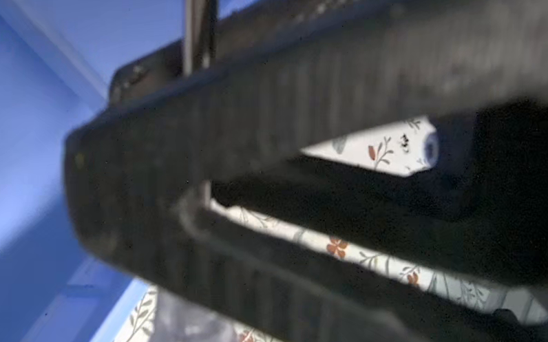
- farther object (the point at column 85, row 326 | the point at column 29, row 298): The point at column 29, row 298.
- distance from camera to the point at column 7, row 310: 20.5 cm.
- further back: the point at column 283, row 221 or the point at column 50, row 52: The point at column 50, row 52.
